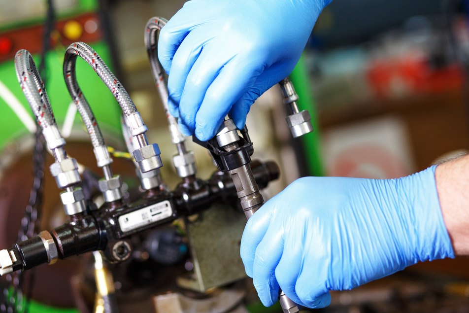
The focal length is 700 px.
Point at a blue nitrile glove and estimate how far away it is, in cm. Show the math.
Position in the image: (341, 235)
Edge pixels: (242, 259), (440, 210)
Size in the image = √((440 − 242)² + (259 − 210)²) = 204 px
Physical size ≈ 17.1 cm
Distance from the camera = focal length × physical size ÷ size in the image = 700 × 17.1 ÷ 204 = 58.7 cm
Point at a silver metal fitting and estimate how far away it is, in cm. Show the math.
Position in the image: (296, 116)
Edge pixels: (284, 79), (303, 134)
Size in the image = √((303 − 284)² + (134 − 79)²) = 58 px
Physical size ≈ 5.2 cm
Distance from the camera = focal length × physical size ÷ size in the image = 700 × 5.2 ÷ 58 = 62.8 cm
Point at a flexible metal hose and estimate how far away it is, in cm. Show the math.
Position in the image: (160, 73)
Edge pixels: (149, 19), (175, 143)
Size in the image = √((175 − 149)² + (143 − 19)²) = 127 px
Physical size ≈ 11.5 cm
Distance from the camera = focal length × physical size ÷ size in the image = 700 × 11.5 ÷ 127 = 63.4 cm
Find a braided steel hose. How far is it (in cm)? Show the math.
Position in the image: (50, 133)
Edge pixels: (19, 51), (80, 212)
Size in the image = √((80 − 19)² + (212 − 51)²) = 172 px
Physical size ≈ 13.9 cm
Distance from the camera = focal length × physical size ÷ size in the image = 700 × 13.9 ÷ 172 = 56.6 cm
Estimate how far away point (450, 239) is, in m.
0.583
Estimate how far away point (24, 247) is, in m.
0.562
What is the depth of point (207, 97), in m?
0.597
